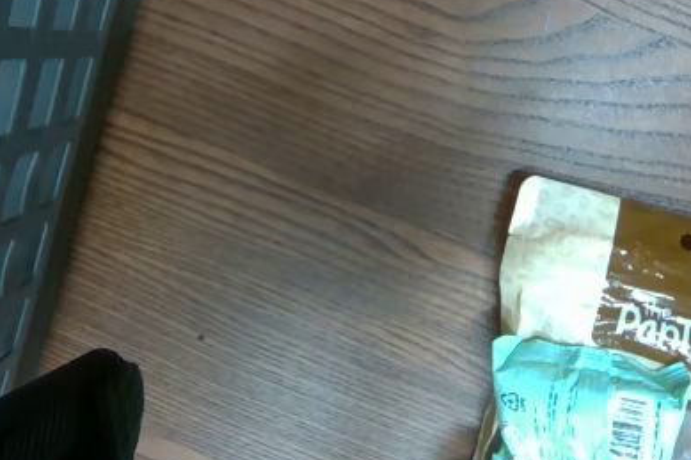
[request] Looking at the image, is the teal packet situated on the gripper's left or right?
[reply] right
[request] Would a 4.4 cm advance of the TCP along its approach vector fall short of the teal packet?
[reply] yes
